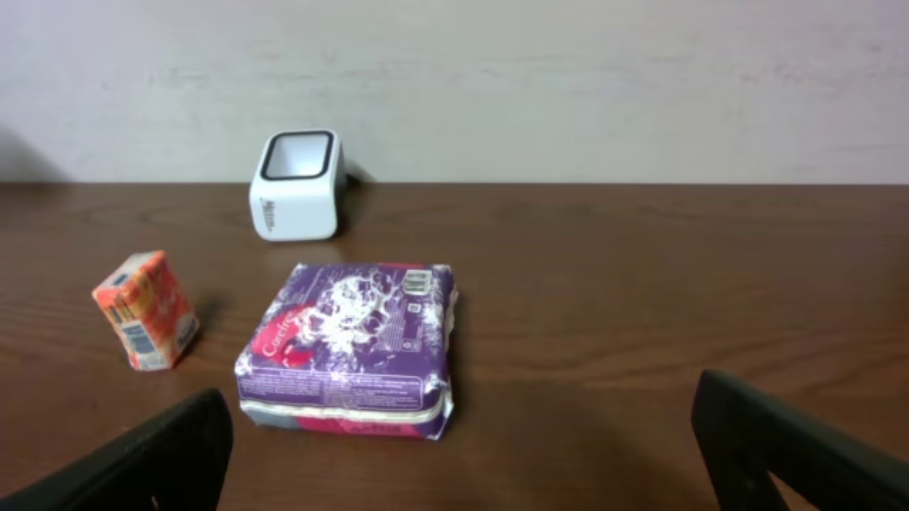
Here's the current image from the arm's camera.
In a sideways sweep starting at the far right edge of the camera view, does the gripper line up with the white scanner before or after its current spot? after
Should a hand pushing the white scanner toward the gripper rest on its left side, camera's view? yes
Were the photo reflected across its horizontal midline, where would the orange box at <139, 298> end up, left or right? left
